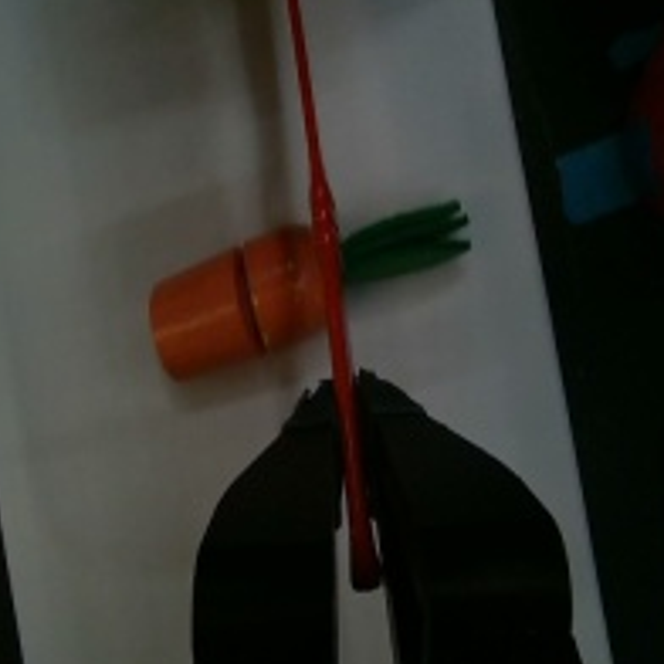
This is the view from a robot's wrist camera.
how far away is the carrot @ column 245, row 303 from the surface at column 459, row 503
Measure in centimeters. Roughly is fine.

Taking depth into account, the surface at column 459, row 503 and the carrot @ column 245, row 303 are 15 centimeters apart.

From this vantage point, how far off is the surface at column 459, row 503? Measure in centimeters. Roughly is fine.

The surface at column 459, row 503 has a depth from the camera of 8 centimeters.

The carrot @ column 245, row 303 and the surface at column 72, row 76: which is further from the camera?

When the carrot @ column 245, row 303 and the surface at column 72, row 76 are compared by camera distance, the farther is the surface at column 72, row 76.

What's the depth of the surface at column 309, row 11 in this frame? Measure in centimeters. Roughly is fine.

The depth of the surface at column 309, row 11 is 25 centimeters.

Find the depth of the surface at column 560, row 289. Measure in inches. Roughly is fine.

The z-distance from the camera to the surface at column 560, row 289 is 9 inches.

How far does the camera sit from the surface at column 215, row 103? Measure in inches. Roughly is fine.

From the viewpoint of this photo, the surface at column 215, row 103 is 10 inches away.

